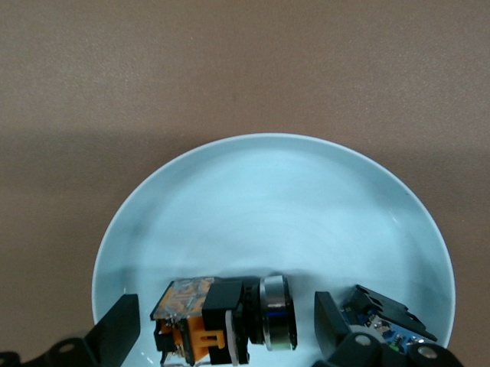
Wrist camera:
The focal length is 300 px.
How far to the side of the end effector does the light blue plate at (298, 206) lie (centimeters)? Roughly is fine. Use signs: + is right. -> 4
